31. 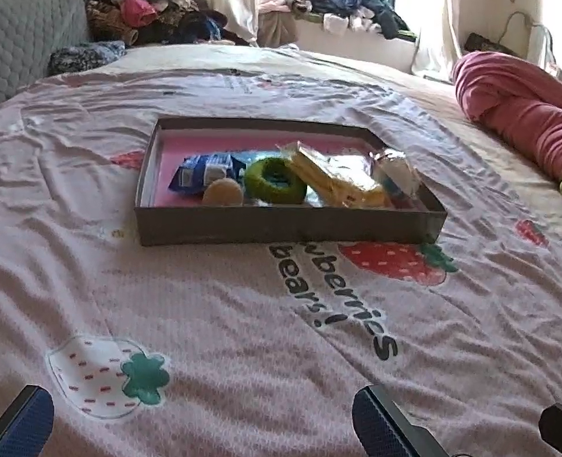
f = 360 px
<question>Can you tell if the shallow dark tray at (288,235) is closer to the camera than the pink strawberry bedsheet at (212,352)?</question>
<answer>No.</answer>
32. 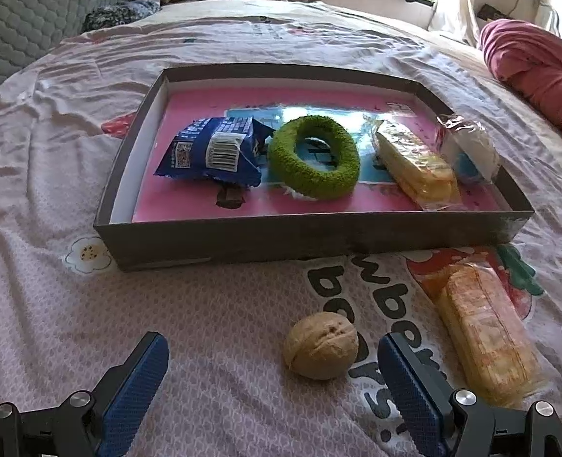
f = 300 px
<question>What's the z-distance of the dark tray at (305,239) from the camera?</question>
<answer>Its depth is about 6.2 inches.</answer>
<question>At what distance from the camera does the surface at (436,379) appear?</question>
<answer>Somewhere near 3.0 inches.</answer>
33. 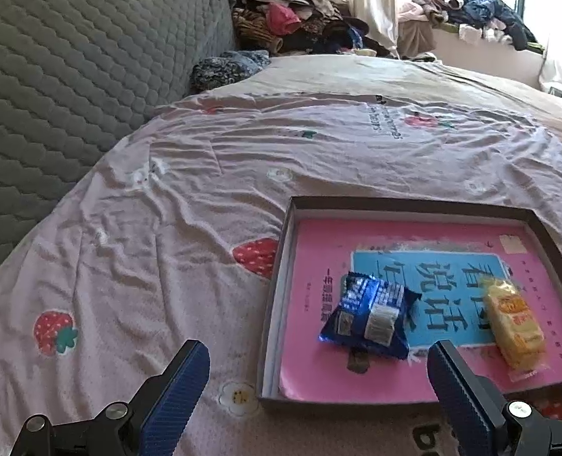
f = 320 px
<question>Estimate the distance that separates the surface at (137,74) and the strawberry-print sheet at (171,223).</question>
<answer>About 24.3 inches.</answer>
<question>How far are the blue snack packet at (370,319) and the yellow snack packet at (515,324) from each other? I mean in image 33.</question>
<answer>About 4.9 inches.</answer>
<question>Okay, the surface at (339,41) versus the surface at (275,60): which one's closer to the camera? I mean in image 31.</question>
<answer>Going with the surface at (275,60).</answer>
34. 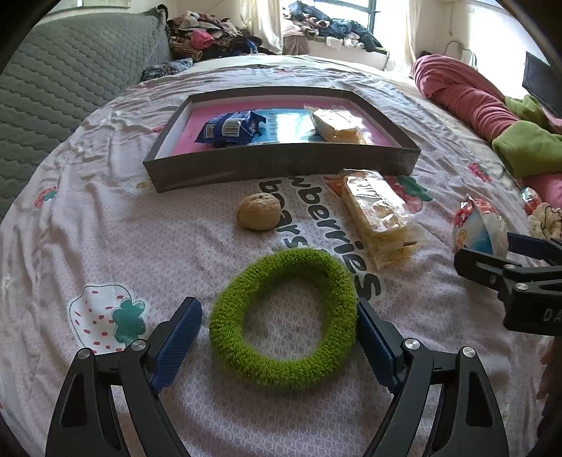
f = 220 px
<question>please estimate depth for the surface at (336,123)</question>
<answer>8.6 inches or so.</answer>
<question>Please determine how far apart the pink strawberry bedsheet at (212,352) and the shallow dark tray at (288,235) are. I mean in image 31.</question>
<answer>I'd say 5.5 inches.</answer>
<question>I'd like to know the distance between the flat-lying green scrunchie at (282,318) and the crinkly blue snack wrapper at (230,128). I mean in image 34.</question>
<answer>My estimate is 8.1 inches.</answer>
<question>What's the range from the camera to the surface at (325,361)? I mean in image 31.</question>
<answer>Looks like 8.1 inches.</answer>
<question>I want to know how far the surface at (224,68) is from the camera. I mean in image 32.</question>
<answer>The surface at (224,68) sits about 11.3 inches away.</answer>
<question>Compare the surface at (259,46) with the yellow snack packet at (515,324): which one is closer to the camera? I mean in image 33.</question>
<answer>The yellow snack packet at (515,324), by the look of it.</answer>
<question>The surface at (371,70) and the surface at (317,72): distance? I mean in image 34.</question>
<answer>29.2 inches</answer>
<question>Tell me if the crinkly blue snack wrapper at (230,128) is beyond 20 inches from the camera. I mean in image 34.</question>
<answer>No.</answer>
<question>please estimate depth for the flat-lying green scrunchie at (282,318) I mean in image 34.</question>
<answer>Roughly 4.4 inches.</answer>
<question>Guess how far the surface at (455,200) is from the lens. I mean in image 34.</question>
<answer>I'd say 7.3 inches.</answer>
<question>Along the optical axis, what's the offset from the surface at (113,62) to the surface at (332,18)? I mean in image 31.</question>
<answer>Roughly 53.9 inches farther from the camera.</answer>
